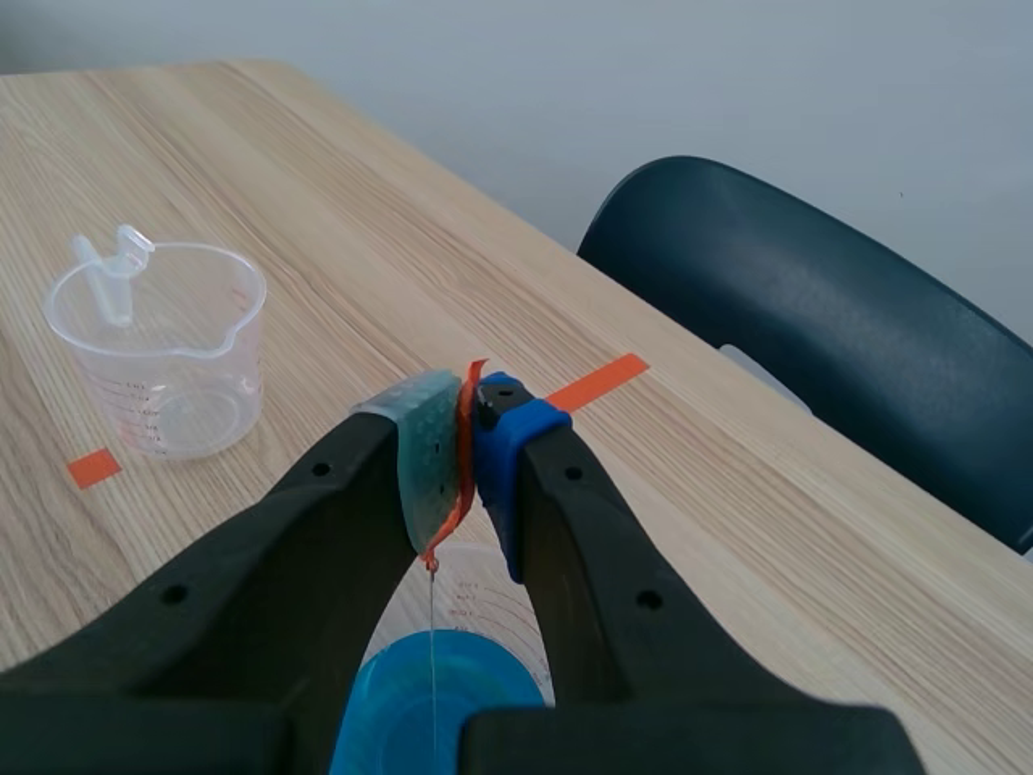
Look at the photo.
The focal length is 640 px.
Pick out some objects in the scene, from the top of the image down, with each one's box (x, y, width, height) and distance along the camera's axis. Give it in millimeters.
- dark blue chair: [579, 157, 454, 395], 482 mm
- clear plastic measuring cup: [44, 226, 222, 233], 349 mm
- orange tape strip: [546, 354, 103, 58], 427 mm
- orange tape strip: [68, 447, 53, 42], 320 mm
- clear plastic measuring cup: [331, 542, 223, 233], 236 mm

